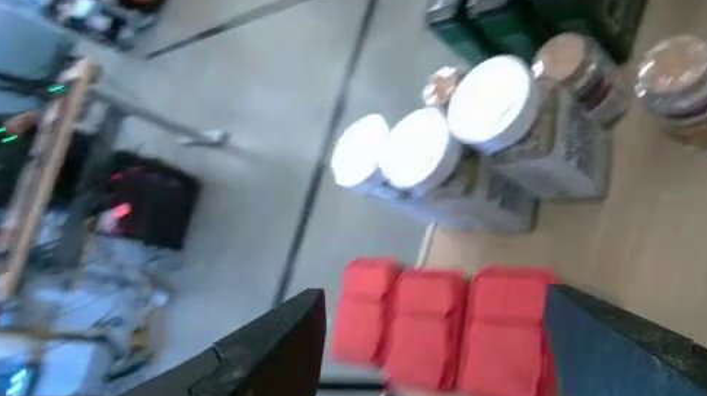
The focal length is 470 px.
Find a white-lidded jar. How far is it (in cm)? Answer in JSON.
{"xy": [518, 118], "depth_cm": 21.6}
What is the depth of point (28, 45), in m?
4.139
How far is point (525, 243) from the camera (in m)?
0.313
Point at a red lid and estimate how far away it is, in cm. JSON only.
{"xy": [430, 291], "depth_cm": 25.1}
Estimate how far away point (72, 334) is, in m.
2.961
